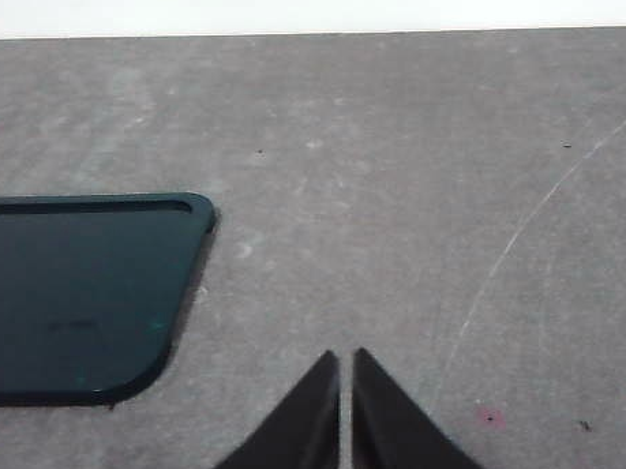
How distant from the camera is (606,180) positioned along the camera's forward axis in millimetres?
394

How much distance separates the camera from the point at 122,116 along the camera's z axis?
519mm

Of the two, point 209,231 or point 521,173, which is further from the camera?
point 521,173

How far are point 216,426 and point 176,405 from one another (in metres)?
0.022

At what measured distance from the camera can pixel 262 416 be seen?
0.256 m

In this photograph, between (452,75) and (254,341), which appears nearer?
(254,341)

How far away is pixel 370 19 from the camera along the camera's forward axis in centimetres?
66.4

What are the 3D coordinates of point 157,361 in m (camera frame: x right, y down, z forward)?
(-0.069, 0.057, 0.279)

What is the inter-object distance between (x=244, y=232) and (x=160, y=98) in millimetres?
235

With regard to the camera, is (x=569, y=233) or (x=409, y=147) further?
(x=409, y=147)

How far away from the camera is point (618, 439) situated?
0.771 feet

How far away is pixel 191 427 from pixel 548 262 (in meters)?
0.202

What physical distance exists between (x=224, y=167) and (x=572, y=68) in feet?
1.126

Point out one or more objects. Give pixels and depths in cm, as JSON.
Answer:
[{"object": "dark plate", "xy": [33, 299], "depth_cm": 32.3}]

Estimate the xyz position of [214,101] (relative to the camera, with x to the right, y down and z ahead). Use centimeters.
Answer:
(-8.5, -11.6, 53.8)

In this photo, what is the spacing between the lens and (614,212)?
0.363m

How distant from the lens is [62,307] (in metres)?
0.317

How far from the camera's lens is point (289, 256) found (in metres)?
0.346
